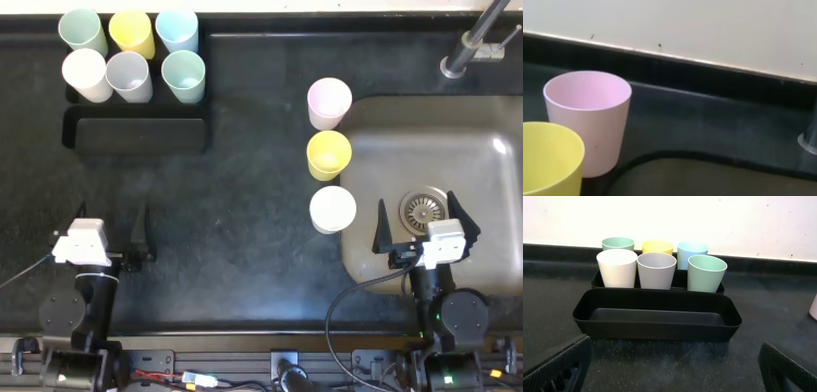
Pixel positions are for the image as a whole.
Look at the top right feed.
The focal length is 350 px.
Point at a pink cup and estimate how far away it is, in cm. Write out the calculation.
Location: (588, 119)
Edge pixels: (547, 115), (623, 130)
Apparent size = sqrt((623 - 547)^2 + (130 - 115)^2) = 77 px
Physical size: about 6.5 cm
Distance from the camera = focal length * physical size / apparent size = 350 * 6.5 / 77 = 29.5 cm
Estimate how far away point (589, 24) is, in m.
0.490
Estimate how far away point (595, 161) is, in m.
0.316
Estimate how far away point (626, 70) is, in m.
0.494
